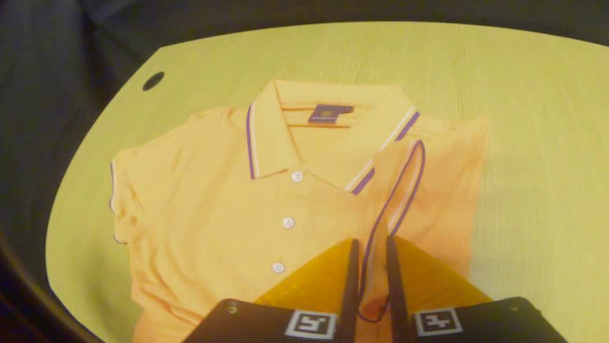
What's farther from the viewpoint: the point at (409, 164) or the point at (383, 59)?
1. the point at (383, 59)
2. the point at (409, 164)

1. the point at (383, 59)

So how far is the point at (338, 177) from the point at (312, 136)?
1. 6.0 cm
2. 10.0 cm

1. 6.0 cm

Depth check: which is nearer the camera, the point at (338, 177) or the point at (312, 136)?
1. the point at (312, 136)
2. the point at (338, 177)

2. the point at (338, 177)

